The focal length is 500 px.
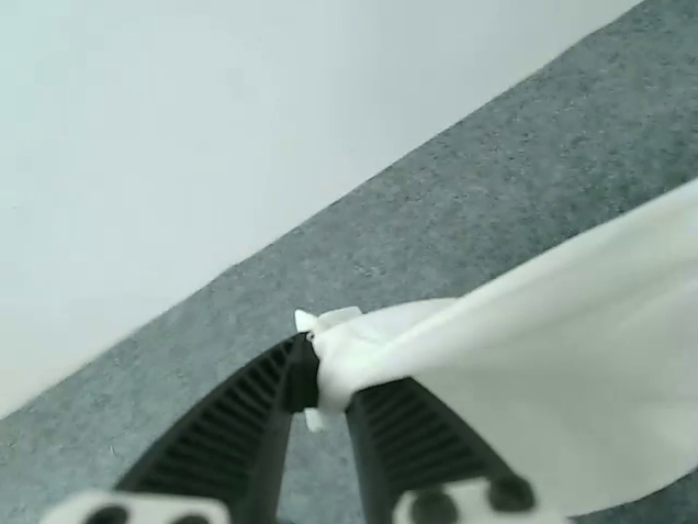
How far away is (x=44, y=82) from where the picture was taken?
356 millimetres

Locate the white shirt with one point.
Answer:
[526, 361]

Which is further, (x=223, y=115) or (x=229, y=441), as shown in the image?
(x=223, y=115)

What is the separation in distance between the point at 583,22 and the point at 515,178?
0.164 m

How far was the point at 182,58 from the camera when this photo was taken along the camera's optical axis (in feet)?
1.241

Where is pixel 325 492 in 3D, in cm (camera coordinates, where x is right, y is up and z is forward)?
(-1.6, -15.9, 34.8)

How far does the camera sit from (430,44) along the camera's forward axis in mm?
449

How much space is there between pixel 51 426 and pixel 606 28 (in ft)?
2.044

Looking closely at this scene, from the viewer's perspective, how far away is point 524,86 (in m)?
0.427

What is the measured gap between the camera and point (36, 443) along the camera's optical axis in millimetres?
478

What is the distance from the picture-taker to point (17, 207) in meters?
0.420

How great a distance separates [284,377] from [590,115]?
383mm

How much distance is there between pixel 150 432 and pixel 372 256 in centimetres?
24.7

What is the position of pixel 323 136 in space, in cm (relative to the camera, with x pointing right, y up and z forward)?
(-2.4, 11.8, 47.2)

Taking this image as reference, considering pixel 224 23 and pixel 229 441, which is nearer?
pixel 229 441

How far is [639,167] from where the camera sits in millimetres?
377

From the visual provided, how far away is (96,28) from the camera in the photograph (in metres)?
0.341
